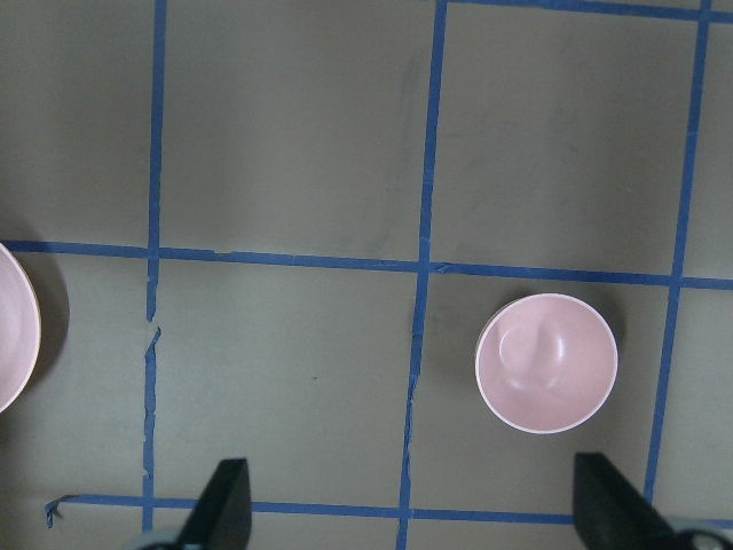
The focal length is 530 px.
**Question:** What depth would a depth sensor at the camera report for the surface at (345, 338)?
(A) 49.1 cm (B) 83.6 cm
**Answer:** (A) 49.1 cm

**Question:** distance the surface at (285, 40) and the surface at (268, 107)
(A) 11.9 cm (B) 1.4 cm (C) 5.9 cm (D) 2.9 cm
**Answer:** (C) 5.9 cm

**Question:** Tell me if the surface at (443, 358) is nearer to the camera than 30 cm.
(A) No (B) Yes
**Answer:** (A) No

